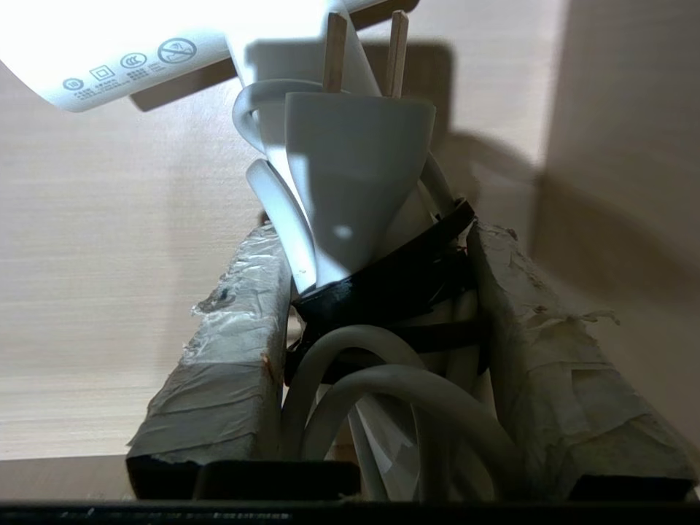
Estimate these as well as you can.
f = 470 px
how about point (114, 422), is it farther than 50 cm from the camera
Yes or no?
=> no
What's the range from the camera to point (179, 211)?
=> 19.9 cm
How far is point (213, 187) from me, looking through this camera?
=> 19.8 cm
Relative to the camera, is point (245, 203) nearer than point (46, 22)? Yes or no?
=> no
